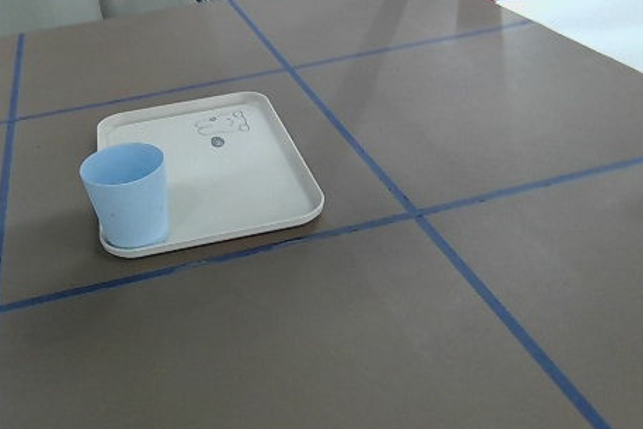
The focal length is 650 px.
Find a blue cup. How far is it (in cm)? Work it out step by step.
Location: (141, 219)
Opposite edges: (119, 145), (130, 247)
Apparent span = √((130 - 119)² + (247 - 145)²) = 103 px
Actual span ≈ 9.8 cm
Distance = focal length · actual span / apparent span = 650 · 9.8 / 103 = 61.8 cm
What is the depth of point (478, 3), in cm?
111.2
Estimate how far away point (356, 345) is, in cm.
49.2
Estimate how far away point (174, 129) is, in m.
0.823
